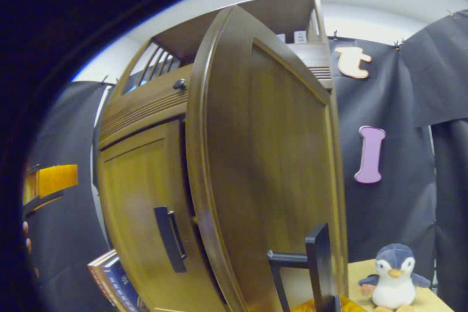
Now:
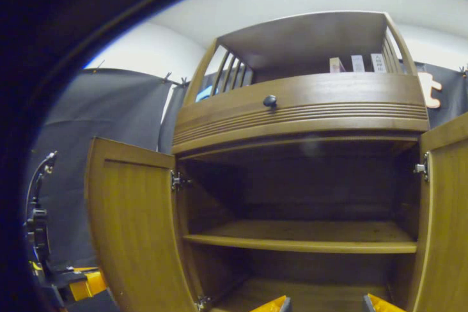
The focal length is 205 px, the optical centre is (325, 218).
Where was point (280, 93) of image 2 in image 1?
[189, 75]
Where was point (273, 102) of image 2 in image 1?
[182, 84]
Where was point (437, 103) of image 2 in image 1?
[365, 73]
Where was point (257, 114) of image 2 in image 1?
[168, 97]
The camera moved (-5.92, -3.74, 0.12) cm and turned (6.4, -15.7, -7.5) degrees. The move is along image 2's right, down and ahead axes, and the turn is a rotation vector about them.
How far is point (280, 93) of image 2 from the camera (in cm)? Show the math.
Same point in image 1: (189, 75)
Lens distortion: too large to triangulate
Depth ≈ 32.0 cm
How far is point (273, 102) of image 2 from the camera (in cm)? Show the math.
Same point in image 1: (182, 84)
Lens distortion: too large to triangulate
Depth ≈ 30.7 cm
